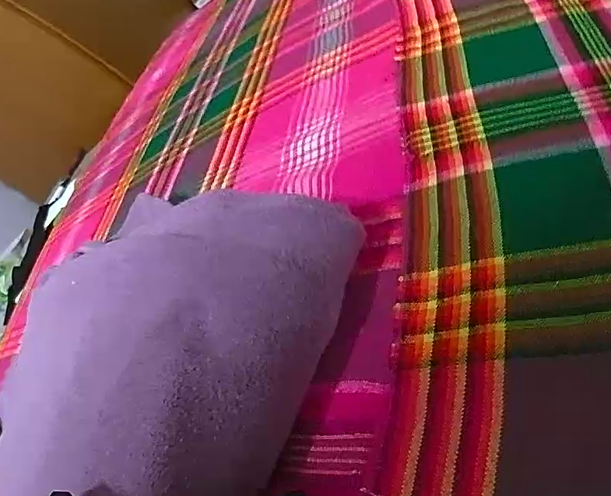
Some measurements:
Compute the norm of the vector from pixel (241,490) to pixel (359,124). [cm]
~15.5 cm.

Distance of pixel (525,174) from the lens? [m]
~0.140 m.

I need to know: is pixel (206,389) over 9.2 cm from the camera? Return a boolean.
True

